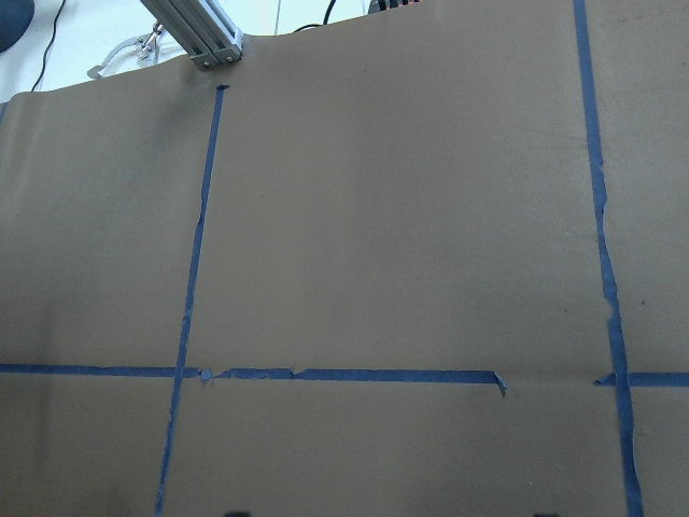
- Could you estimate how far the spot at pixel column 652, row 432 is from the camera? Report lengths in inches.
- Approximately 13.8 in
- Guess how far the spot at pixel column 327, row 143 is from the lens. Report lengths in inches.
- Approximately 20.8 in
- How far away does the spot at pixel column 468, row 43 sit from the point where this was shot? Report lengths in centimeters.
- Approximately 50.7 cm
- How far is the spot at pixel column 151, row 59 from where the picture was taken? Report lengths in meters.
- Approximately 0.818 m
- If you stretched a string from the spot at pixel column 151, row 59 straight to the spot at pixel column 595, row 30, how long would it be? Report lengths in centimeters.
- Approximately 66.7 cm
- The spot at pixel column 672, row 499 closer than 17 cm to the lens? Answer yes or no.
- No
